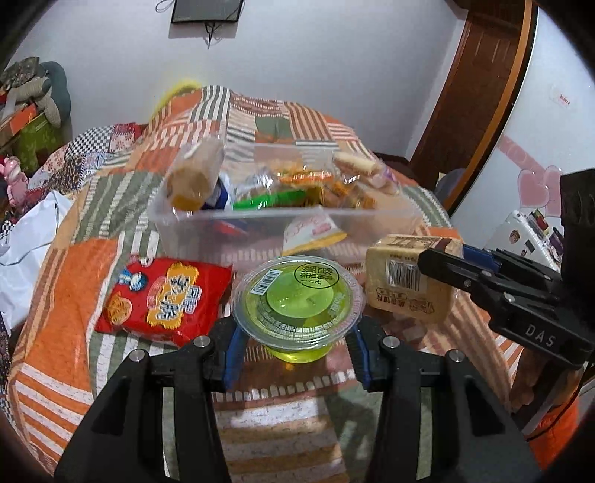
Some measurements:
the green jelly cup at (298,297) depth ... 10.0 cm
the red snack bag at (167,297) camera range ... 14.9 cm
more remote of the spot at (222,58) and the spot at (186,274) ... the spot at (222,58)
